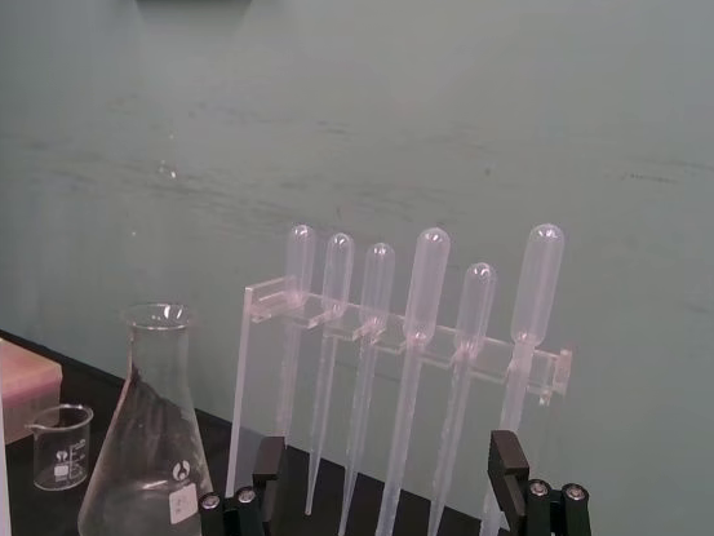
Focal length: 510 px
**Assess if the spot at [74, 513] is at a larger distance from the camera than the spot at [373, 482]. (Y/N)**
N

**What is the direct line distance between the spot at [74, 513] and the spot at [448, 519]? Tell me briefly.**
0.264 metres or so.

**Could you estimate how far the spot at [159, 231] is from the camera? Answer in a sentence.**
I'd estimate 0.848 metres.

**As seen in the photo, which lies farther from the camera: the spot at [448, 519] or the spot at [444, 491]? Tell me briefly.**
Farther: the spot at [448, 519]

